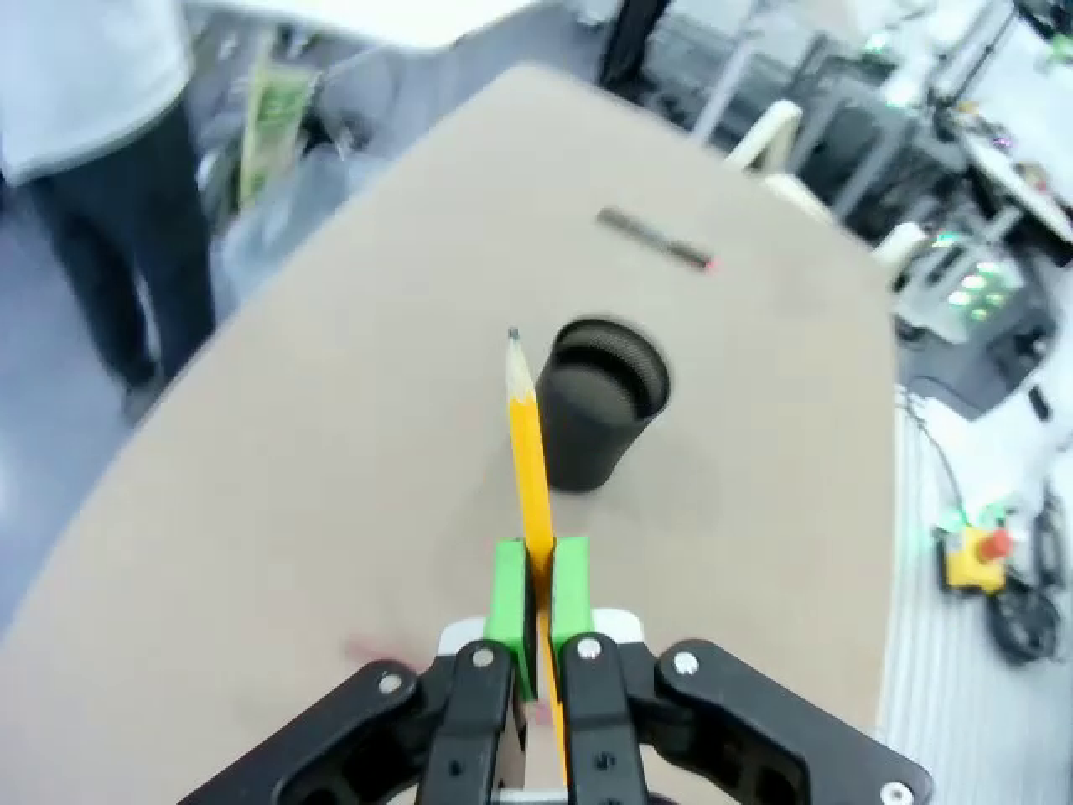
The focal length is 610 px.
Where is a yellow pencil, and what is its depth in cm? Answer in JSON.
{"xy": [527, 443], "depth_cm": 13.5}
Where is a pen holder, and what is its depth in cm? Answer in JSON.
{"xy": [606, 378], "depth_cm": 42.5}
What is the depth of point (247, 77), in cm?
210.0
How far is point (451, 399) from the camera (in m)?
0.454
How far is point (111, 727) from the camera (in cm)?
26.8
